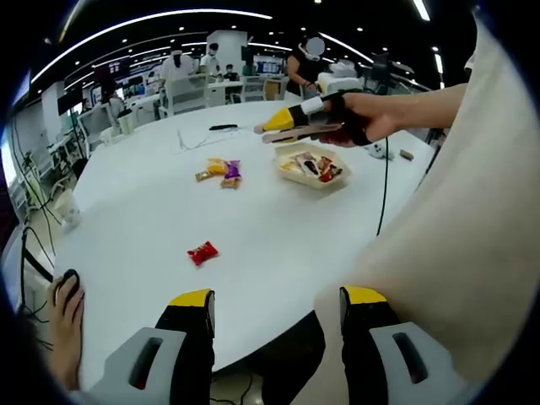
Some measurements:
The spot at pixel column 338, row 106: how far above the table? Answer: It's 0.200 m up.
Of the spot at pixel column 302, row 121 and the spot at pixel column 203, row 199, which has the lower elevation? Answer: It's the spot at pixel column 203, row 199.
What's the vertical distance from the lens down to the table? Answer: The camera is at 0.250 m.
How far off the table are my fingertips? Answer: The drop is 0.127 m.
